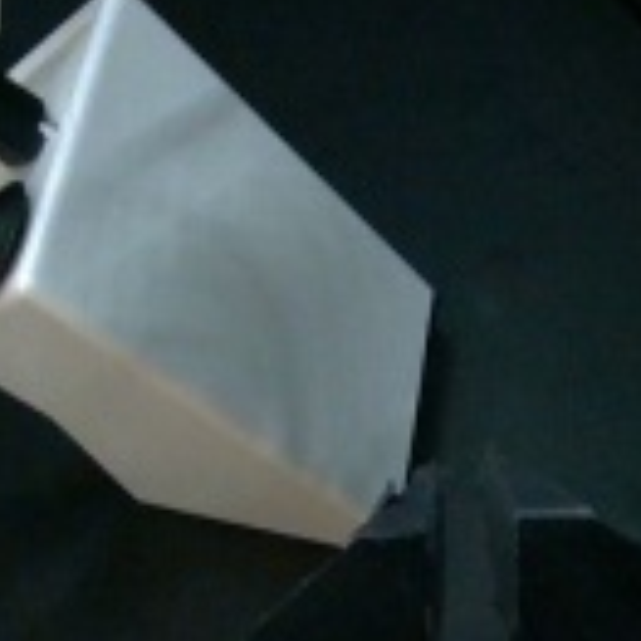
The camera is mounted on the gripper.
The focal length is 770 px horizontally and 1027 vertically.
How far off is the holder @ <193, 251> from whoever took this picture?
9 inches.
Tell me how far it is between the point at <501, 105> and the holder @ <193, 251>.
7 inches.
How far does the point at <242, 163> sit from the point at <178, 374>?
2 inches.
Report the depth value at the point at <276, 36>.
15 inches.
Estimate the distance between the camera and the point at <178, 374>.
8 inches.
How far is the point at <335, 242> away from the point at <212, 90>?
2 inches.
How far does the camera sit from the point at <212, 90>?
9 inches.
Compute the depth of the point at <335, 242> in camera coordinates.
10 inches.
